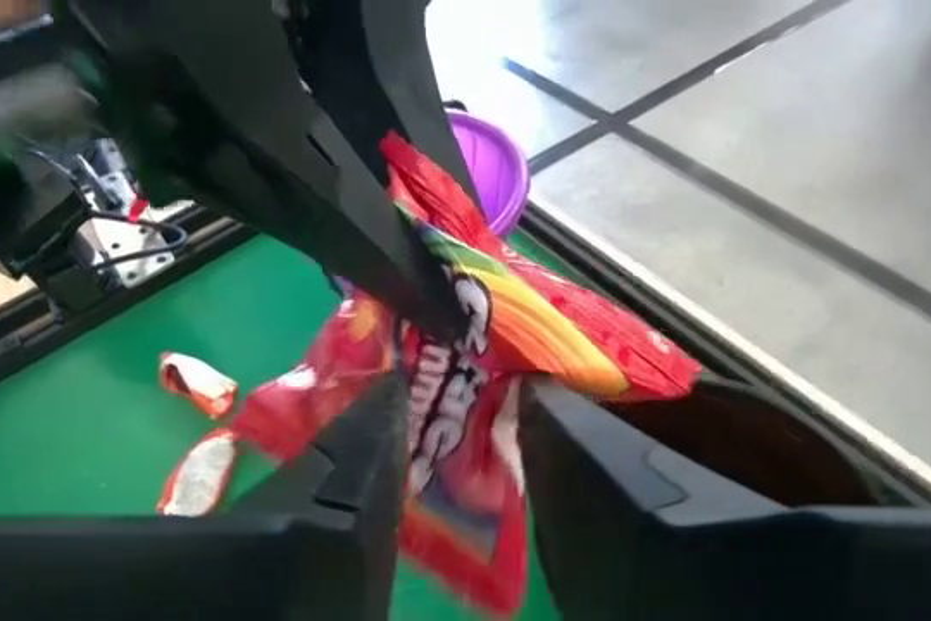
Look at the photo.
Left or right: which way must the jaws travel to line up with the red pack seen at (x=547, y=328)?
The lateral correction needed for the red pack seen at (x=547, y=328) is to the right.
